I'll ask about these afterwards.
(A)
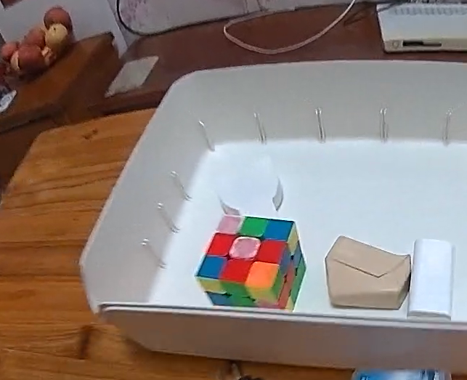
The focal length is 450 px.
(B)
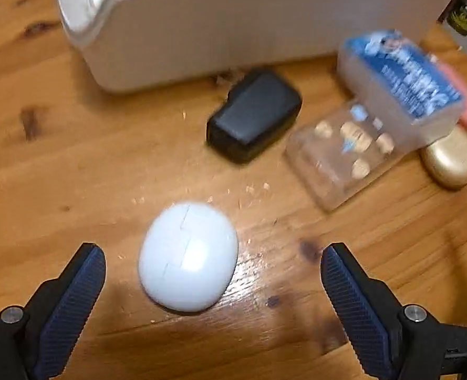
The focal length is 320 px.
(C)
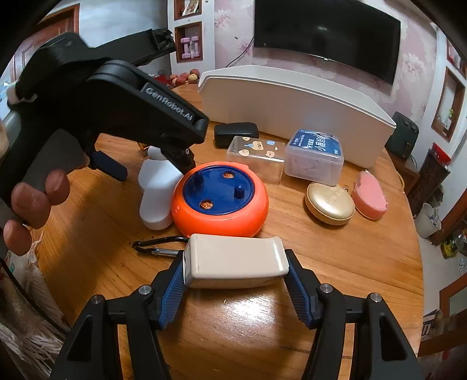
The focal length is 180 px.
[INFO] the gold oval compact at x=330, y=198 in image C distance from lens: 0.15 metres
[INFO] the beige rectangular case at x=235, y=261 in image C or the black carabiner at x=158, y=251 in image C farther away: The black carabiner
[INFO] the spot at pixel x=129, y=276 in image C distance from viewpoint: 0.12 metres
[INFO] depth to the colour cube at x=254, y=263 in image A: 0.28 metres
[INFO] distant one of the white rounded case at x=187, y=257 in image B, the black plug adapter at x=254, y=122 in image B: The black plug adapter
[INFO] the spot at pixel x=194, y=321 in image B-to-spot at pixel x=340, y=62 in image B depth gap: 0.06 metres
